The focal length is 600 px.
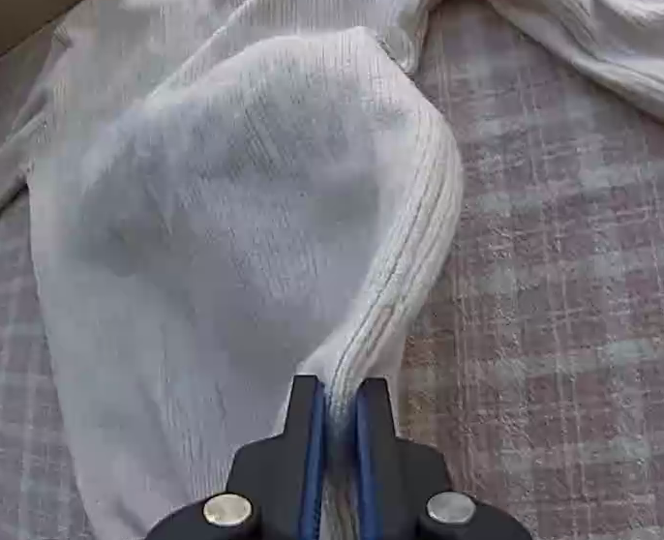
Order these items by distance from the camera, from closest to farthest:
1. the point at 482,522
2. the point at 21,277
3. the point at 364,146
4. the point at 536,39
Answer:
the point at 482,522
the point at 364,146
the point at 536,39
the point at 21,277

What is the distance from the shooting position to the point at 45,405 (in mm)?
378

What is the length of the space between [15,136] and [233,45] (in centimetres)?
23.8

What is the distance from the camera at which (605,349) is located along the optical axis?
8.80 inches

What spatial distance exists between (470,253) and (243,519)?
0.212m

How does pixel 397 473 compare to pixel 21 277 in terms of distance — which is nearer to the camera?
pixel 397 473

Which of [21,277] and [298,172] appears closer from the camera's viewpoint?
[298,172]

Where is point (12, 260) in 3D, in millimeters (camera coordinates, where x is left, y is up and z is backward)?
(272, 5, -455)

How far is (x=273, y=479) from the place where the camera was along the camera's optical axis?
0.295ft

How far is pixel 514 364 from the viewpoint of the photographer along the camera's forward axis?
0.244 meters

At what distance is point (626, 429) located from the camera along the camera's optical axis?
209 millimetres

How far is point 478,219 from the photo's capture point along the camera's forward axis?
0.274 meters

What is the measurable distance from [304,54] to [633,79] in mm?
148

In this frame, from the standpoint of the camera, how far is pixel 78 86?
0.440 m

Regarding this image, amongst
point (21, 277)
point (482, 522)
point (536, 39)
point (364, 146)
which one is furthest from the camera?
point (21, 277)

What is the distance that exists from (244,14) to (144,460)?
0.907 ft

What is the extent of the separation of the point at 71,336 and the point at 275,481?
297 millimetres

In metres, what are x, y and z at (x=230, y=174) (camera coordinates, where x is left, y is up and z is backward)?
(0.042, 0.040, -0.244)

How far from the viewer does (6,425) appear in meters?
0.399

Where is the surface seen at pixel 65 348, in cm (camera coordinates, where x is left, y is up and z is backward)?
(16.6, -5.1, -34.3)

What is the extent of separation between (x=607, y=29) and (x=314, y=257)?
179 mm

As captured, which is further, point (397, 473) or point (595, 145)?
point (595, 145)

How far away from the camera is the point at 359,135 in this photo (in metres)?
0.201
